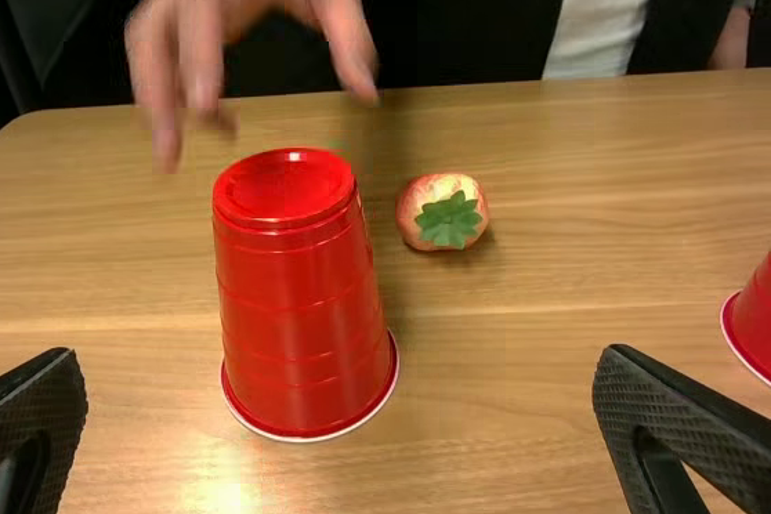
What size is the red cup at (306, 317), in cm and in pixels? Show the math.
Physical size ≈ 13.5 cm
Endpoints: (297, 150), (313, 439)
Apparent size = √((313 - 297)² + (439 - 150)²) = 289 px
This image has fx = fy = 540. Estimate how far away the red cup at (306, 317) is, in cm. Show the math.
Depth = focal length · physical size / apparent size = 540 · 13.5 / 289 = 25.2 cm
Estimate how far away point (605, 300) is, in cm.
31.2
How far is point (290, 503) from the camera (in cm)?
22.7
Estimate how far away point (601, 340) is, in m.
0.29
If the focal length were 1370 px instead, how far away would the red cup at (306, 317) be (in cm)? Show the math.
Depth = focal length · physical size / apparent size = 1370 · 13.5 / 289 = 64.0 cm
